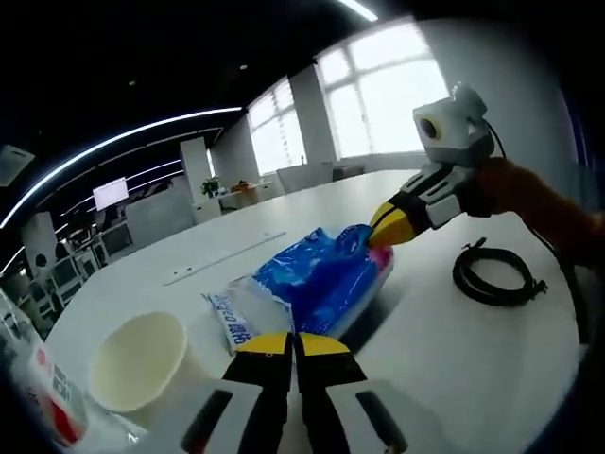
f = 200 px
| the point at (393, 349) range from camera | 5.2 inches |
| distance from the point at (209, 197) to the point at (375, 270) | 143.9 inches |
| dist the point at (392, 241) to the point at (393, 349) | 3.7 inches |
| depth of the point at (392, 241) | 6.7 inches |
